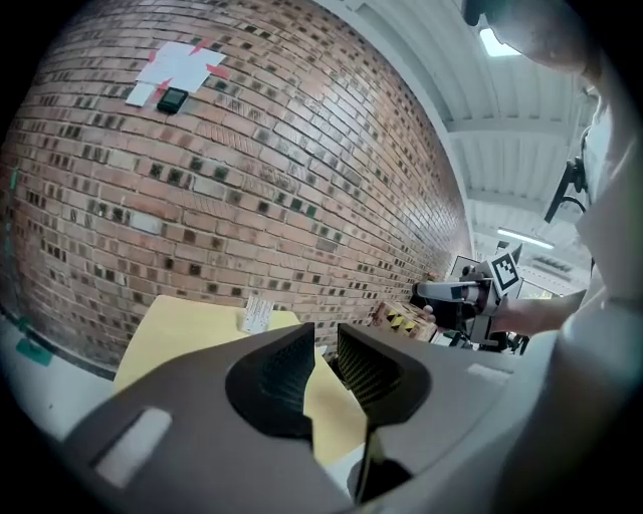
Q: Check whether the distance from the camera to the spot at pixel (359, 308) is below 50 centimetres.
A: no
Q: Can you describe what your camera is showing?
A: A fisheye view shows black gripper fingers in front of a grey surface and a yellow sheet, with a patterned brick wall behind and a person on the right holding another device.
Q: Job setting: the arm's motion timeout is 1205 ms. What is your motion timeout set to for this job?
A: 1205 ms
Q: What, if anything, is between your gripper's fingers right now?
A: The fingers look open, and I can't see anything held between them.
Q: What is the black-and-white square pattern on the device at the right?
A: It looks like a fiducial marker, the kind used for visual tracking.
